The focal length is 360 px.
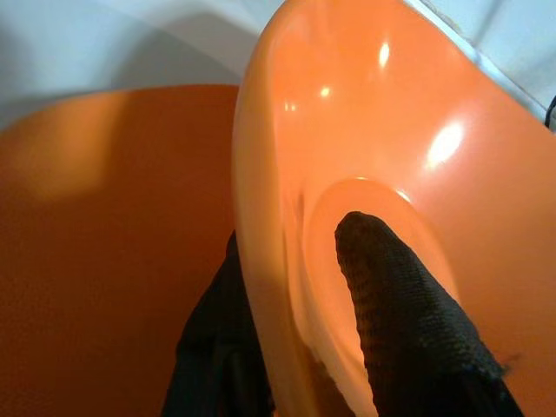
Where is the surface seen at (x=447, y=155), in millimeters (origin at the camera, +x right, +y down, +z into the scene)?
(89, -31, 186)

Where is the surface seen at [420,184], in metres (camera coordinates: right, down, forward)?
(0.073, -0.015, 0.184)

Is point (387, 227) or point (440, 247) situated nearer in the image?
point (387, 227)

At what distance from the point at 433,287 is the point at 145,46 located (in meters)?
0.16

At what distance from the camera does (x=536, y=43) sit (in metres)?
0.40

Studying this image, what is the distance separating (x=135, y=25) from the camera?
0.551 ft

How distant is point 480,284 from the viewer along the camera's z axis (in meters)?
0.18

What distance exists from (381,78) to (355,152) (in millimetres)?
34

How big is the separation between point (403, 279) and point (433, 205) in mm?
131

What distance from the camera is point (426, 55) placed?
157mm

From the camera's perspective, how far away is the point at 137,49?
16.0cm

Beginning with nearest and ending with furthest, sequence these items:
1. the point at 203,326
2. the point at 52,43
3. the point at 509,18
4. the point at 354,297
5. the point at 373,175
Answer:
the point at 203,326, the point at 354,297, the point at 52,43, the point at 373,175, the point at 509,18

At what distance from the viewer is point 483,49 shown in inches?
16.28

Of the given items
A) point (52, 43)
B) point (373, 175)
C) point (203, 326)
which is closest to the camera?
point (203, 326)

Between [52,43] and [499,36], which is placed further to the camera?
[499,36]

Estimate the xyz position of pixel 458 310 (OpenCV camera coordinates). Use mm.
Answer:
(33, 18, 64)

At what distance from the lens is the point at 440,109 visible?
6.96 inches

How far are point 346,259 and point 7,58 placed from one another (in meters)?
0.13

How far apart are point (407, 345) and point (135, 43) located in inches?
6.65

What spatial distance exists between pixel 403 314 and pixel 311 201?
77 mm

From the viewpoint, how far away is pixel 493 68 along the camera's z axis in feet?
1.40

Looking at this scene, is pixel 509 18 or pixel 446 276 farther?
pixel 509 18

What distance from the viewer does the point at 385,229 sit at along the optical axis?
85mm
